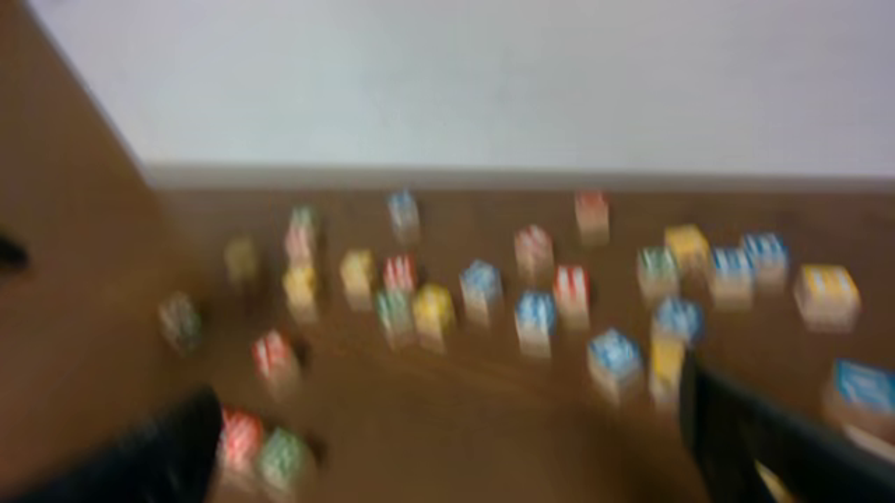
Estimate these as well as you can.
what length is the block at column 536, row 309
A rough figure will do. 57 mm
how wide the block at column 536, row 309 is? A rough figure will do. 33 mm
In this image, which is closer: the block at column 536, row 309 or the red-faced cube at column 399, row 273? the block
